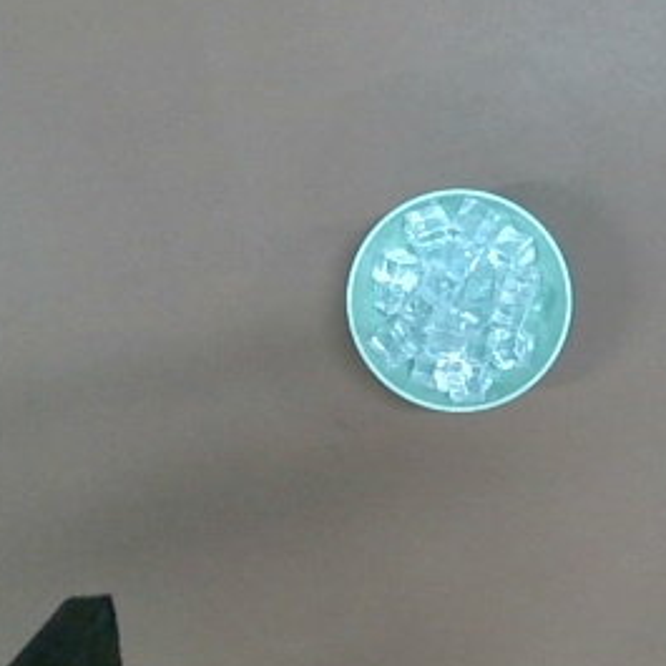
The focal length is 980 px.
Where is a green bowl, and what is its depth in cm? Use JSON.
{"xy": [511, 383], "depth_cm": 58.7}
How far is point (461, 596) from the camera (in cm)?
65.3
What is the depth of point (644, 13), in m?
0.608
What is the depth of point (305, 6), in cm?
61.1
